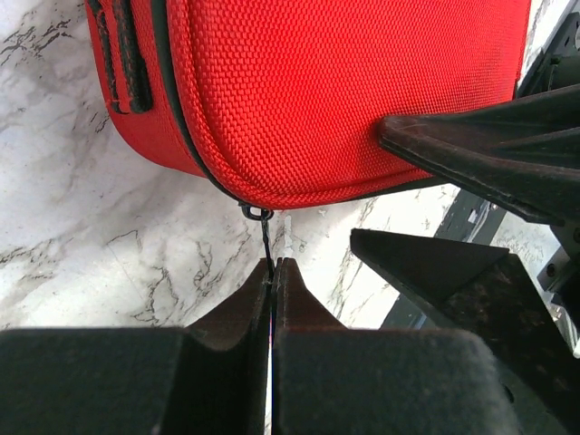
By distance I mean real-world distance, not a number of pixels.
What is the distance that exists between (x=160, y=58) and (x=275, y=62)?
0.096 feet

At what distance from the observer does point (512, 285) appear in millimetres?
143

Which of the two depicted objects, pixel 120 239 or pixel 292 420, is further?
pixel 120 239

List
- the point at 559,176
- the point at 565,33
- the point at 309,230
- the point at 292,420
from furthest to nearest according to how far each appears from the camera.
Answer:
the point at 565,33, the point at 309,230, the point at 559,176, the point at 292,420

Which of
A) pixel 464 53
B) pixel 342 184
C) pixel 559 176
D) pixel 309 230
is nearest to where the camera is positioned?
pixel 559 176

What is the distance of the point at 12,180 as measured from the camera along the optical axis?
0.146 m

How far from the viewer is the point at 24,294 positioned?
0.157m

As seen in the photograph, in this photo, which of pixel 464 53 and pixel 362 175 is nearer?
pixel 362 175

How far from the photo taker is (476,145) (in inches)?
4.43

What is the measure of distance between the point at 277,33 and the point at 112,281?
0.146 metres

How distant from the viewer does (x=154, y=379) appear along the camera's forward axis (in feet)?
0.103

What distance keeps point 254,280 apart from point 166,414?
0.280ft

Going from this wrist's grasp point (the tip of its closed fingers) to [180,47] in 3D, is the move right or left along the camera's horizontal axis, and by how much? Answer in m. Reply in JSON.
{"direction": "left", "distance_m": 0.019}

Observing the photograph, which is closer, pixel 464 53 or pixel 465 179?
pixel 465 179

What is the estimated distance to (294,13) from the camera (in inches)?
3.93

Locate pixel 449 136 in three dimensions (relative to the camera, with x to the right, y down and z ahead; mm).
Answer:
(51, -28, 116)

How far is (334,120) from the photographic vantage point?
11.3 centimetres

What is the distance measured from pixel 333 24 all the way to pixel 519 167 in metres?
0.068

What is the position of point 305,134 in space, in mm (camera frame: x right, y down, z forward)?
(4, -26, 107)

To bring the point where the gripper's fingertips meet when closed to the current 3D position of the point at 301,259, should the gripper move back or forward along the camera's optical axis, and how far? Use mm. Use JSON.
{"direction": "forward", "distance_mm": 111}

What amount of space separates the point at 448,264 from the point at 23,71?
0.625ft

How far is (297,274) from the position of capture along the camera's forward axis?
12.4 centimetres

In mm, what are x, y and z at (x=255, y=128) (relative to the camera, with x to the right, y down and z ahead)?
(-10, -25, 96)

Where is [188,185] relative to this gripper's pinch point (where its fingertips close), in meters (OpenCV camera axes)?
(-0.050, -0.039, 0.045)

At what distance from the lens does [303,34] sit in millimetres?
100

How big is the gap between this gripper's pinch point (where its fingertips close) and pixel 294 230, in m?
0.102

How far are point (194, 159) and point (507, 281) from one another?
130mm
